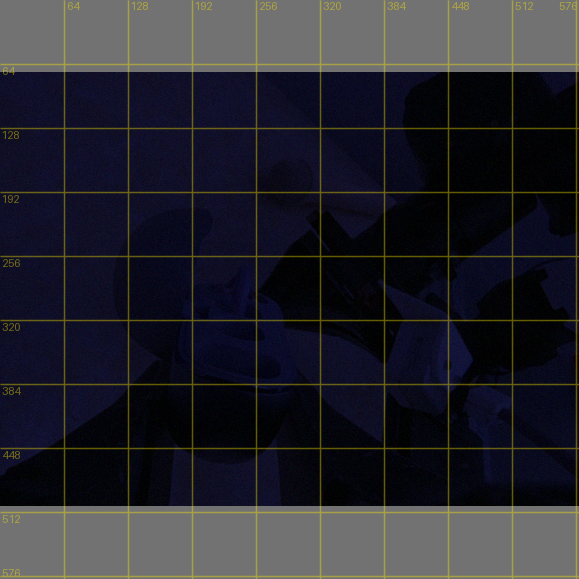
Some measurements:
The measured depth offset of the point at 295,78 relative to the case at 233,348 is 66.7 cm.
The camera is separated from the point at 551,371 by 86.3 cm.
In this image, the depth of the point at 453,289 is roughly 77.9 cm.
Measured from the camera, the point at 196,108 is 57.0 cm away.
